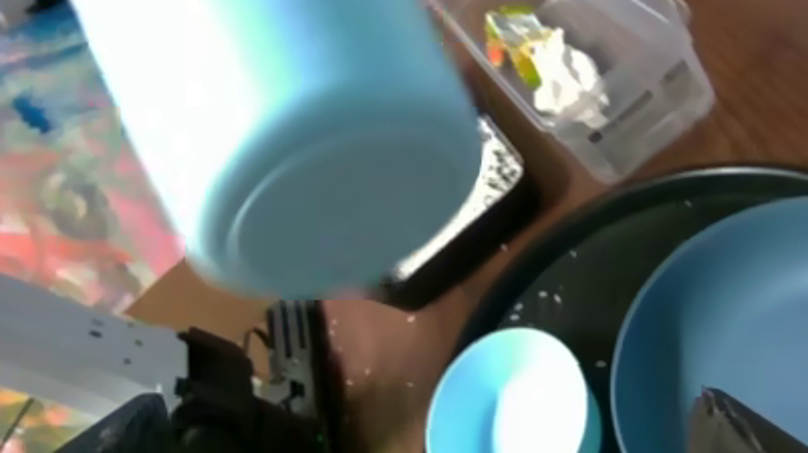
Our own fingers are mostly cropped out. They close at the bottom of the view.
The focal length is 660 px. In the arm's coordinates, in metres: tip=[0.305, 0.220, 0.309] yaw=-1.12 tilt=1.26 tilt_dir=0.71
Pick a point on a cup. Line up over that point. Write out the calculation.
Cup: pixel (273, 71)
Where the gripper would land: below the image
Gap right in the image ≈ -0.005 m
Gap up in the image ≈ 0.054 m
Image right, in the arm's axes = (cos(yaw), sin(yaw)) = (cos(-1.12), sin(-1.12)) = (0.436, -0.900)
Image up, in the arm's axes = (-sin(yaw), cos(yaw)) = (0.900, 0.436)
Move = gap right · image right + gap up · image up = -0.005 · (0.436, -0.900) + 0.054 · (0.900, 0.436) = (0.046, 0.028) m
New position = tip + move = (0.305, 0.220) + (0.046, 0.028) = (0.351, 0.248) m
Length of the move = √(0.046² + 0.028²) = 0.054 m
Lined up to begin with (within 0.02 m)? 0.054 ≥ 0.02, so no
